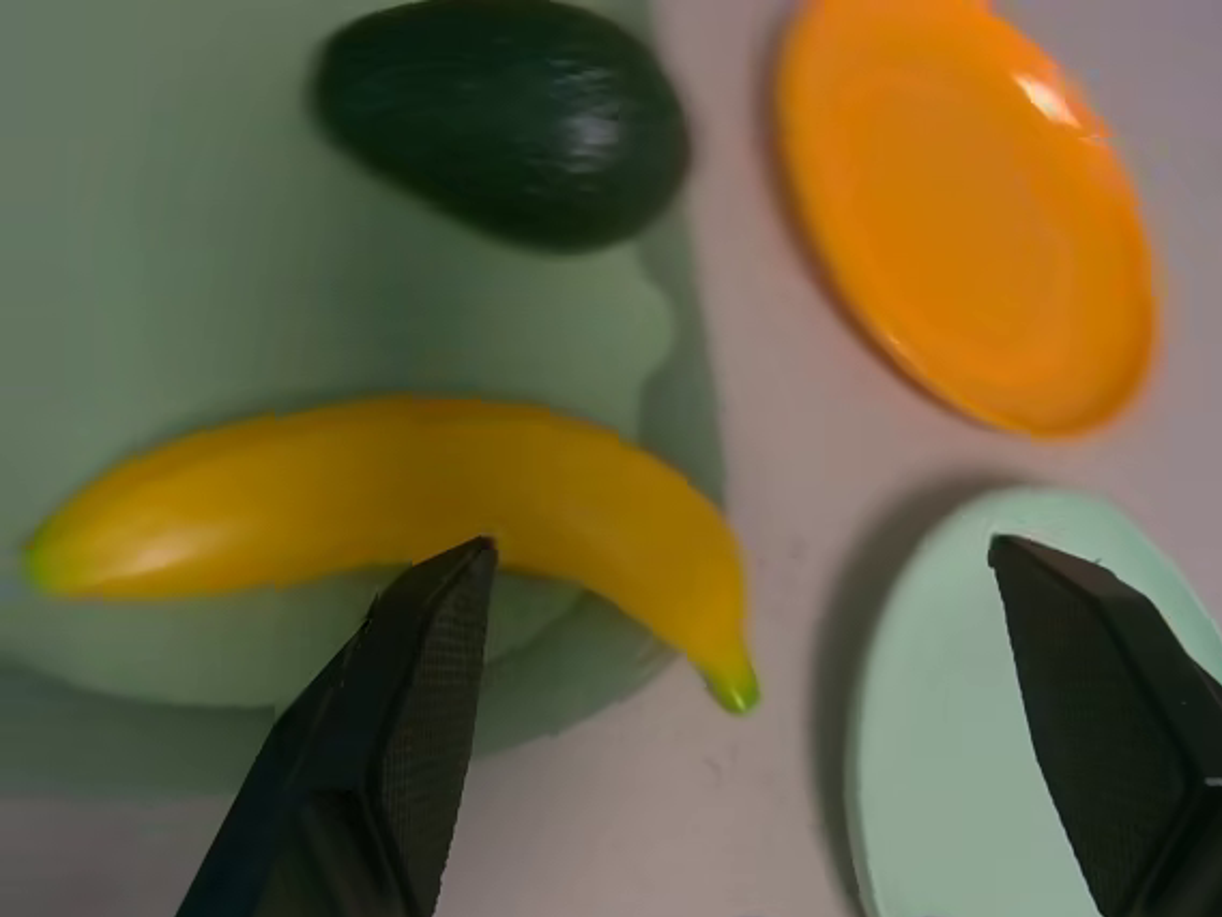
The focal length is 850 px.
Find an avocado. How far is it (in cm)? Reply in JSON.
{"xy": [527, 117], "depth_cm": 20.5}
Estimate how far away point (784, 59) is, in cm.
32.3
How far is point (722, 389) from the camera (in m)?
0.266
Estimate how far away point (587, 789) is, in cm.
21.0
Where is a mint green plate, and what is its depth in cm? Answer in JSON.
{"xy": [956, 836], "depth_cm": 24.9}
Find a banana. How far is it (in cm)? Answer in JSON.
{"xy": [383, 482], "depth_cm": 18.9}
